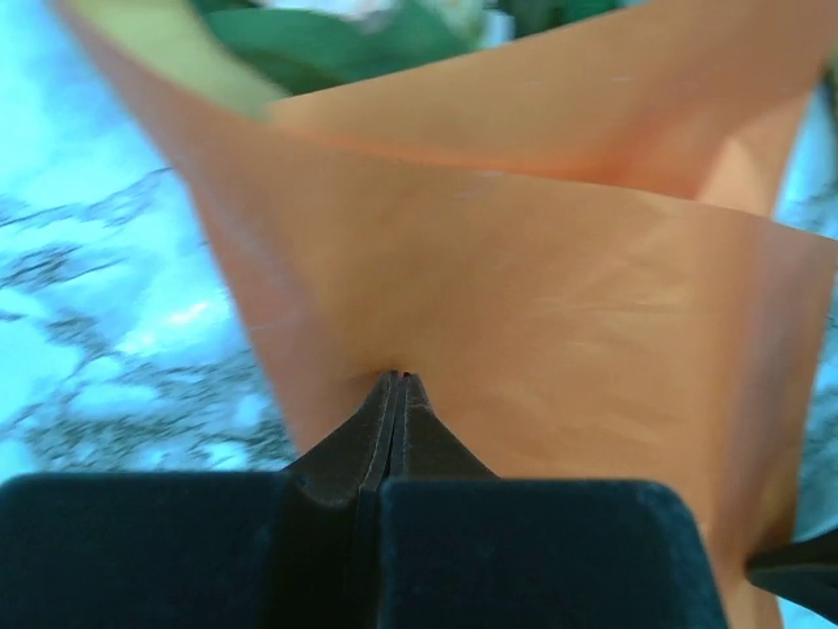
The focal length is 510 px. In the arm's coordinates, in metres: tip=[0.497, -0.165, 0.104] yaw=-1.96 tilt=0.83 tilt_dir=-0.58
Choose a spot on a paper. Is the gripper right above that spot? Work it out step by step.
Paper: pixel (507, 223)
Spot straight below the gripper: (390, 373)
Offset right in the picture ≈ 0.039 m
Offset up in the picture ≈ 0.050 m
Picture right, in the arm's axes = (cos(yaw), sin(yaw)) = (cos(-1.96), sin(-1.96)) = (-0.379, -0.925)
Picture up, in the arm's axes = (-sin(yaw), cos(yaw)) = (0.925, -0.379)
Move = offset right * picture right + offset up * picture up = 0.039 * (-0.379, -0.925) + 0.050 * (0.925, -0.379) = (0.031, -0.055) m
Goal = tip + move = (0.497, -0.165) + (0.031, -0.055) = (0.528, -0.220) m
Distance to move = sqrt(0.031^2 + (-0.055)^2) = 0.063 m
Lined up (within 0.02 m)? 0.063 >= 0.02, so no
